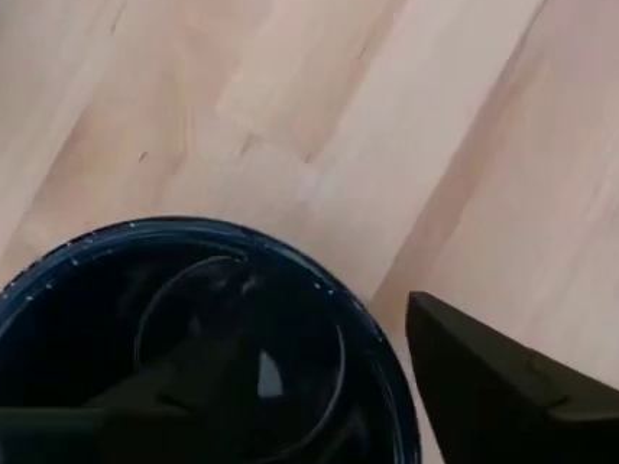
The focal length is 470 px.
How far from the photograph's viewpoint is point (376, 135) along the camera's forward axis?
178 mm

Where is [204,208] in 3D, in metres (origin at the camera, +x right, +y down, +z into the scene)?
(-0.040, -0.009, 0.178)

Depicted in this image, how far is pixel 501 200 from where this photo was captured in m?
0.177

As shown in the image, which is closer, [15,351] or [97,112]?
[15,351]

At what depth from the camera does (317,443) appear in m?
0.164

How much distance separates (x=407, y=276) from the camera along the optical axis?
17.7cm

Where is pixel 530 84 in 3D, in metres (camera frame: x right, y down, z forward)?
(0.083, -0.055, 0.177)

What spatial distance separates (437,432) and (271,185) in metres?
0.111

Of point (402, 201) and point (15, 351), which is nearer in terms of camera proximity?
point (15, 351)

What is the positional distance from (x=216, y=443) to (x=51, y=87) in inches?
6.52

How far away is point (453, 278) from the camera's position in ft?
0.580

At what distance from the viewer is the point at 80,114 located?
7.00 inches

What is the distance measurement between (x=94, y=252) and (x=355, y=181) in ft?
0.344

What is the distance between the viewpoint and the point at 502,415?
2.72 inches

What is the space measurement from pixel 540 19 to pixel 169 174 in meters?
0.152

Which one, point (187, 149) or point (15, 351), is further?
point (187, 149)

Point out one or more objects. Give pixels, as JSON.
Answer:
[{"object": "mug", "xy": [185, 327]}]

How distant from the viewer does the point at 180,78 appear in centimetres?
17.9
